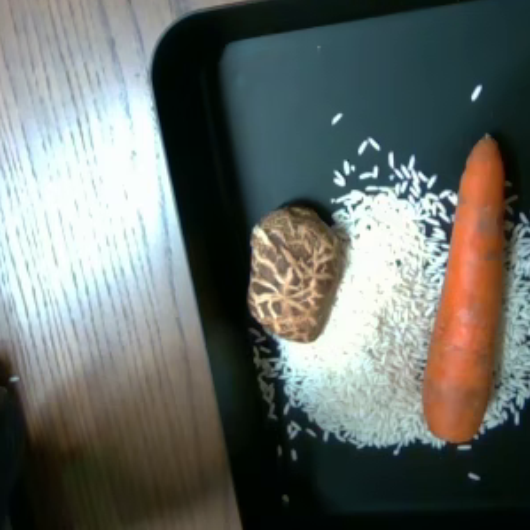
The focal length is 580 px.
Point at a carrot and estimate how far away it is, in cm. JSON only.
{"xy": [459, 353], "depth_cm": 25.2}
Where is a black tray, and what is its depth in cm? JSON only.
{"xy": [527, 25], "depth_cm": 23.9}
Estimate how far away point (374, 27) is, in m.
0.25
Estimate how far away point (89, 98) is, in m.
0.28
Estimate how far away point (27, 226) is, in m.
0.30
